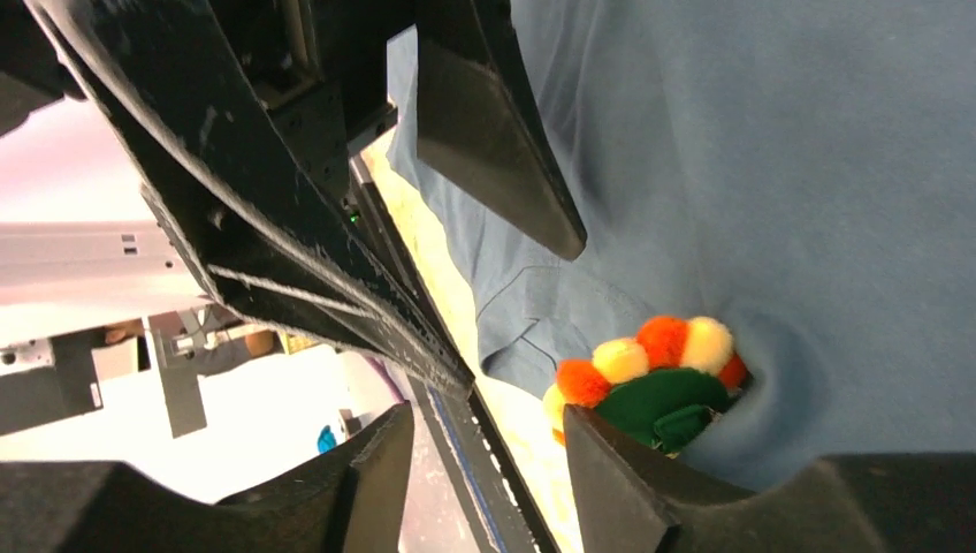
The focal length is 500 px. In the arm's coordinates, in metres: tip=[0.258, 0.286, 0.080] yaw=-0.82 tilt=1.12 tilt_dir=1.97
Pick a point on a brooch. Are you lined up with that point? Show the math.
Brooch: pixel (652, 381)
Where the gripper would land if it went straight down: (660, 348)
Error right in the image ≈ 0.025 m
Error up in the image ≈ 0.012 m, ignoring height (the point only appears below the landing spot because of the viewpoint)
Image right, in the arm's axes = (cos(yaw), sin(yaw)) = (cos(-0.82), sin(-0.82)) = (0.682, -0.731)
Image up, in the arm's axes = (-sin(yaw), cos(yaw)) = (0.731, 0.682)
Move = error right * image right + error up * image up = 0.025 * (0.682, -0.731) + 0.012 * (0.731, 0.682) = (0.026, -0.010) m
Target = tip + move = (0.258, 0.286) + (0.026, -0.010) = (0.284, 0.276) m
Length of the move = sqrt(0.026^2 + (-0.010)^2) = 0.028 m
Lined up (within 0.02 m)? 0.028 >= 0.02, so no
